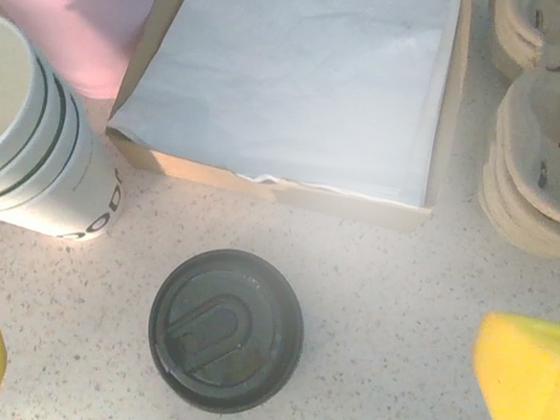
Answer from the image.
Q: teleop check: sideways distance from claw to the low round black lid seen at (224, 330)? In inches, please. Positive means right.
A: -0.2
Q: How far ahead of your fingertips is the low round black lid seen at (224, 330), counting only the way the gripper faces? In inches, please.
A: 4.9
